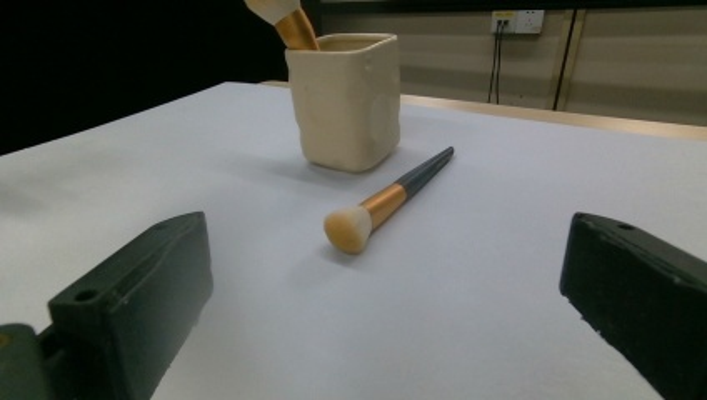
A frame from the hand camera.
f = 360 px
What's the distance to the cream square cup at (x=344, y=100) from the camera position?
29.2 centimetres
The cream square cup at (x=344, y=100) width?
9.5 centimetres
